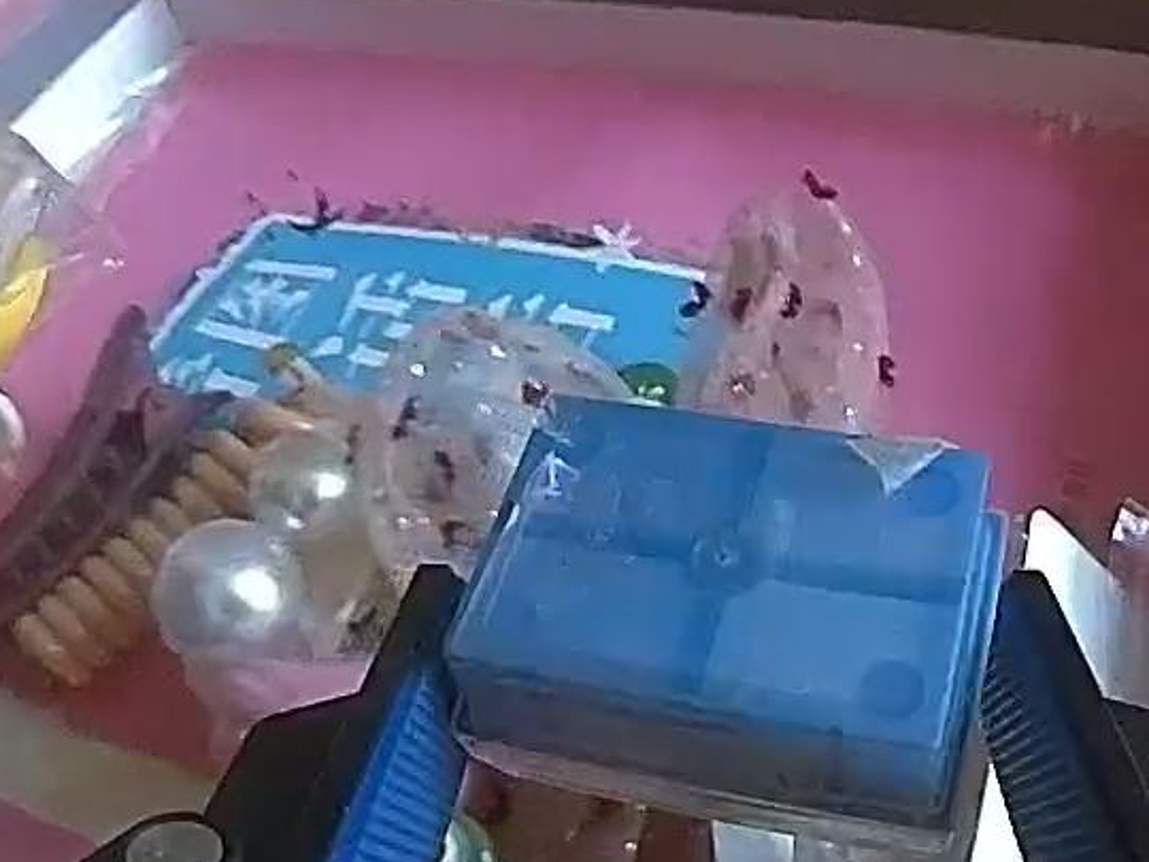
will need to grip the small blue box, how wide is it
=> around 4.2 centimeters
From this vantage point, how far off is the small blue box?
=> around 10.2 centimeters
